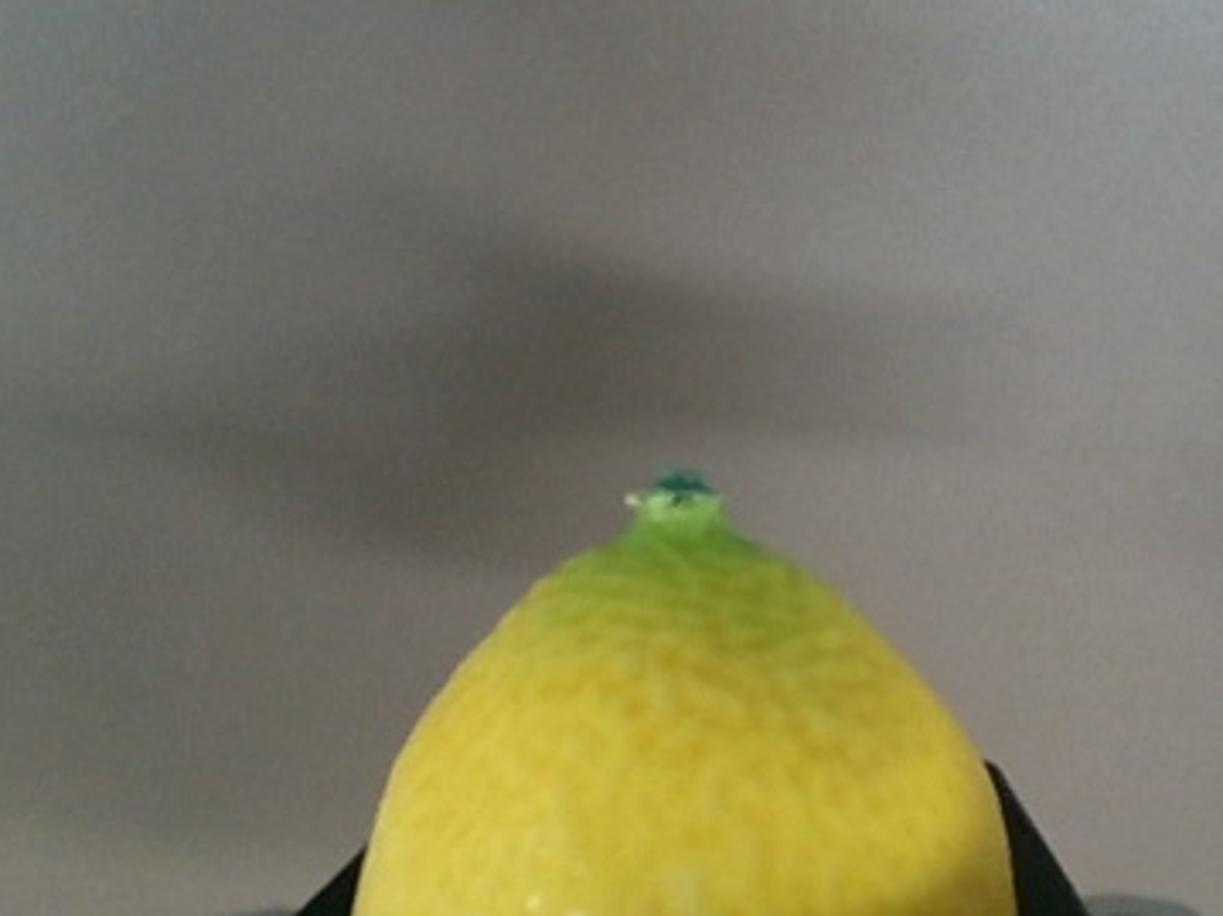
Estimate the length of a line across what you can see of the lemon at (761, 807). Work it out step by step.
Physical span ≈ 5.6 cm
Edge pixels: (379, 807), (996, 807)
Span in pixels = 996 − 379 = 617 px
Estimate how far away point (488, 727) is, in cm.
11.4
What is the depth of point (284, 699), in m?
0.324
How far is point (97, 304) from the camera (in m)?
0.288
